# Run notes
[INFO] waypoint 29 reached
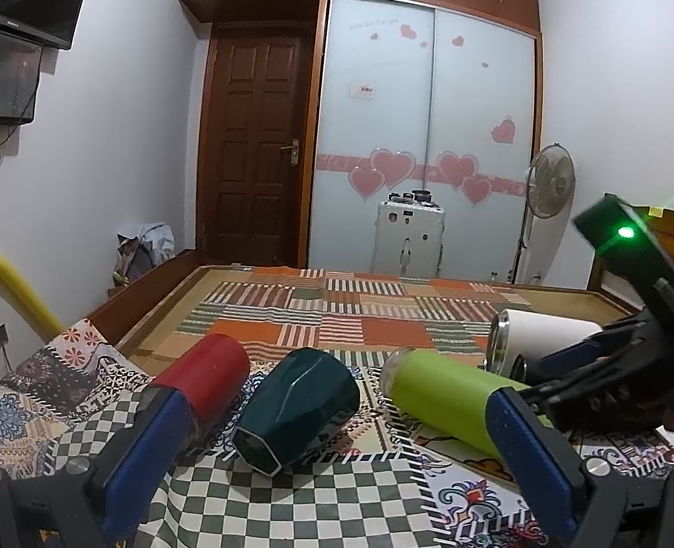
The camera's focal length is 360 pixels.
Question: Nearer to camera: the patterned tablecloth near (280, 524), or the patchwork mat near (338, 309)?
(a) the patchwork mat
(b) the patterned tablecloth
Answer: (b)

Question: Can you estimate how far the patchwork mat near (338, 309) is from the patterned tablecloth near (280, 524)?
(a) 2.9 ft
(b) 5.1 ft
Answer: (a)

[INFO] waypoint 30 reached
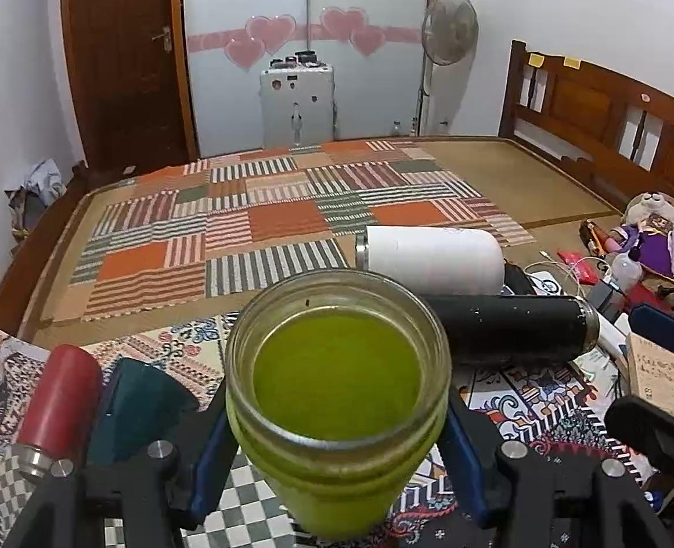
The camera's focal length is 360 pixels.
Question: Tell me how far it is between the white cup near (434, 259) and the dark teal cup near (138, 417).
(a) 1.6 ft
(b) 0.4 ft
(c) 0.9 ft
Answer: (c)

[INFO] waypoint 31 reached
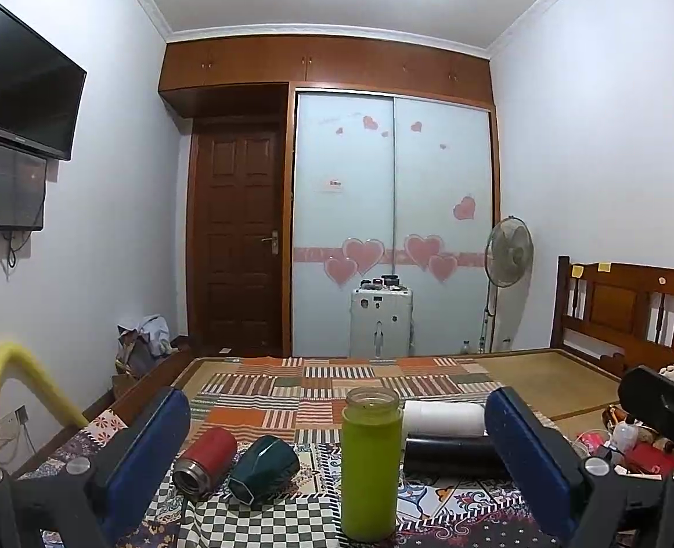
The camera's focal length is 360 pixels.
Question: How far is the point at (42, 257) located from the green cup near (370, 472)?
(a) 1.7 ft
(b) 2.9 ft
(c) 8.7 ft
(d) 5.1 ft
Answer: (d)

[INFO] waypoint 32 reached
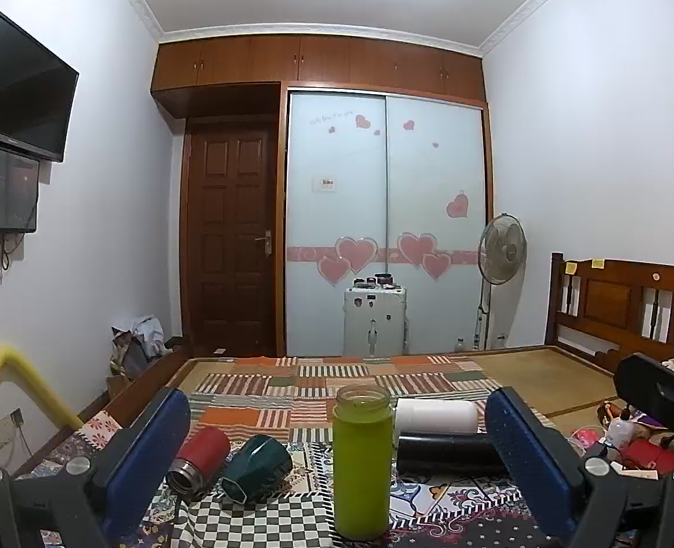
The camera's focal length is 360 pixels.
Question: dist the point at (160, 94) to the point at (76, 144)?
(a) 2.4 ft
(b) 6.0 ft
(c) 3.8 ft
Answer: (c)

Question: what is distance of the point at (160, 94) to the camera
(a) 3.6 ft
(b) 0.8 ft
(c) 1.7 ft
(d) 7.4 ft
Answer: (d)

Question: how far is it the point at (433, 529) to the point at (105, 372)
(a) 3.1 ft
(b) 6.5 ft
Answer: (b)

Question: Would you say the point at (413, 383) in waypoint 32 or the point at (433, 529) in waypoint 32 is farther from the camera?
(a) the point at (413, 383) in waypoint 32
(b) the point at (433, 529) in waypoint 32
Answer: (a)

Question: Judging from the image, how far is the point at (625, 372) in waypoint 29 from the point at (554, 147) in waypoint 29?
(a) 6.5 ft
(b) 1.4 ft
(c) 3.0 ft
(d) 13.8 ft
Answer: (a)

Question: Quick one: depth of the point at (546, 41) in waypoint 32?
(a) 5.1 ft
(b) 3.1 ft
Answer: (a)

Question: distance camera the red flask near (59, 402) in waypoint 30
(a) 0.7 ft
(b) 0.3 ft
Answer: (a)

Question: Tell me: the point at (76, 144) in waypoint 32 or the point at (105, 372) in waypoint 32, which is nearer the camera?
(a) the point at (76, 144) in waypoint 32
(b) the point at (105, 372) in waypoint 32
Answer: (a)

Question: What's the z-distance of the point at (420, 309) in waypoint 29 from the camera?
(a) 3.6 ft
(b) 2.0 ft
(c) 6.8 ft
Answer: (a)

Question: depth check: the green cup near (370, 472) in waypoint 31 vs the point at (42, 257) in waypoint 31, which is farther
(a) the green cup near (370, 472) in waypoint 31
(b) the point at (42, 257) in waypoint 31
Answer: (b)

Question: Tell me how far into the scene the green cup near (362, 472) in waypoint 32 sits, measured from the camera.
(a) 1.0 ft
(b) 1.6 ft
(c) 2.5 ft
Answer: (a)

